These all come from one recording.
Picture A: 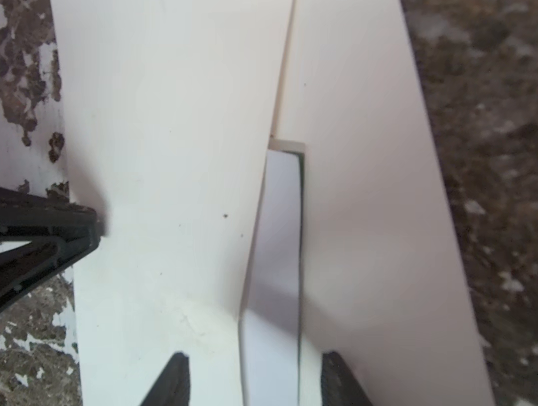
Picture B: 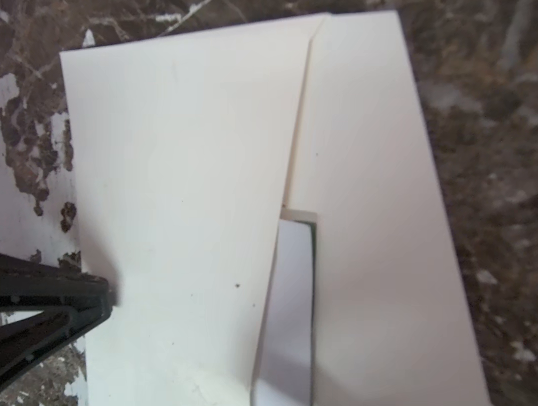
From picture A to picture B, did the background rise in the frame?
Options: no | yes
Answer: no
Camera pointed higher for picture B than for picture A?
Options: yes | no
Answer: yes
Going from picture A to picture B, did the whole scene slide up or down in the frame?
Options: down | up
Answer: down
